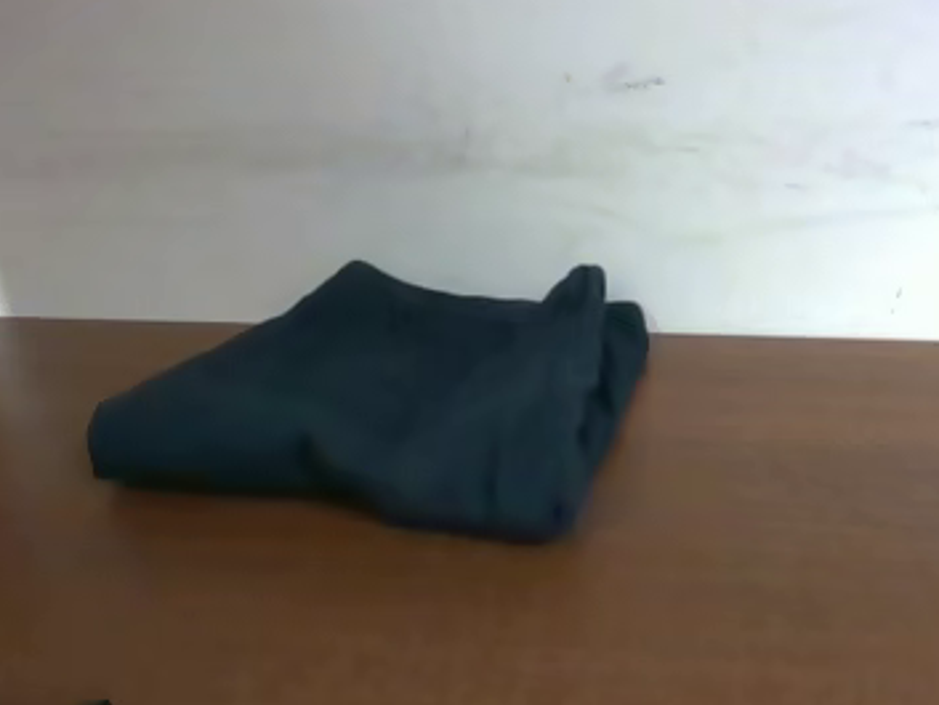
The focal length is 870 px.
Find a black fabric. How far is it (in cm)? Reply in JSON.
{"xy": [410, 403], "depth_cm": 47.5}
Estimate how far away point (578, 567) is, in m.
0.400
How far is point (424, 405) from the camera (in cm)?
46.8
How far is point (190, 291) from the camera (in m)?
0.672
